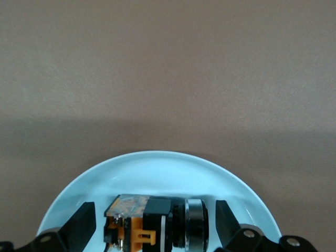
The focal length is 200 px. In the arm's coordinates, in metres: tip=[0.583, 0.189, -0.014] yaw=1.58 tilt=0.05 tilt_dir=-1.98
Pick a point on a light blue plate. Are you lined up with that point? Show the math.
Light blue plate: pixel (157, 168)
Spot straight below the gripper: (156, 205)
Offset right in the image: about 0.002 m
Offset up in the image: about 0.032 m
Image right, in the arm's axes = (cos(yaw), sin(yaw)) = (cos(1.58), sin(1.58)) = (-0.009, 1.000)
Image up, in the arm's axes = (-sin(yaw), cos(yaw)) = (-1.000, -0.009)
Move = offset right * image right + offset up * image up = 0.002 * (-0.009, 1.000) + 0.032 * (-1.000, -0.009) = (-0.032, 0.002) m
Target = tip + move = (0.583, 0.189) + (-0.032, 0.002) = (0.551, 0.191) m
Length of the move = sqrt((-0.032)^2 + 0.002^2) = 0.032 m
Lined up (within 0.02 m)? 0.032 >= 0.02, so no
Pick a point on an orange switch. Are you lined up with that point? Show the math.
Orange switch: pixel (157, 224)
Spot straight below the gripper: (156, 205)
Offset right in the image: about 0.005 m
Offset up in the image: about 0.005 m (as if seen from straight overhead; perspective puts the point's pixel below the landing spot)
Image right, in the arm's axes = (cos(yaw), sin(yaw)) = (cos(1.58), sin(1.58)) = (-0.009, 1.000)
Image up, in the arm's axes = (-sin(yaw), cos(yaw)) = (-1.000, -0.009)
Move = offset right * image right + offset up * image up = 0.005 * (-0.009, 1.000) + 0.005 * (-1.000, -0.009) = (-0.005, 0.005) m
Target = tip + move = (0.583, 0.189) + (-0.005, 0.005) = (0.578, 0.194) m
Length of the move = sqrt((-0.005)^2 + 0.005^2) = 0.007 m
Lined up (within 0.02 m)? 0.007 < 0.02, so yes
